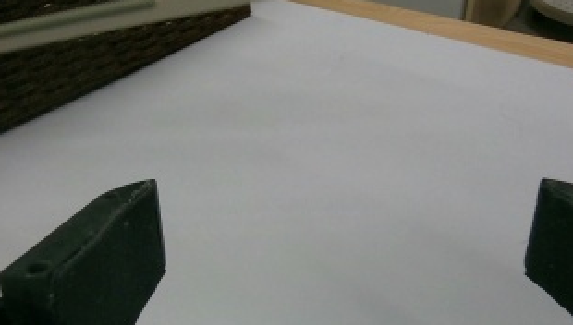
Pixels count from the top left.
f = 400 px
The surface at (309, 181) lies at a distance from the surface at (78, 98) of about 28.0 centimetres.
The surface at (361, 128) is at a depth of 33.1 centimetres.
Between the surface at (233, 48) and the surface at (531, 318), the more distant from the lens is the surface at (233, 48).
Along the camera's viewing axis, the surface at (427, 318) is 20.3 centimetres out.
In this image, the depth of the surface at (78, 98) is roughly 42.7 centimetres.
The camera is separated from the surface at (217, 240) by 26.1 centimetres.
